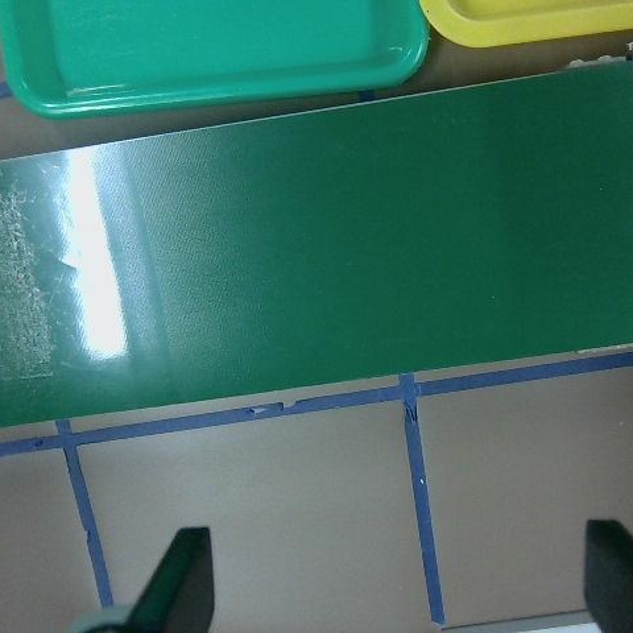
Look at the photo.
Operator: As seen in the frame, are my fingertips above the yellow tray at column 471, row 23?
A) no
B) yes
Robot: A) no
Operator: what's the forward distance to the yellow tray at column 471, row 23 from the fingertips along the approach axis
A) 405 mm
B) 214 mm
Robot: B) 214 mm
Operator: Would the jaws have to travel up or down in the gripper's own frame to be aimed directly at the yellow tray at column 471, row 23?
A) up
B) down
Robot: A) up
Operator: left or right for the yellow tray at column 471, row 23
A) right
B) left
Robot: A) right
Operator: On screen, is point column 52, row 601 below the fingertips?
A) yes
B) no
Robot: A) yes
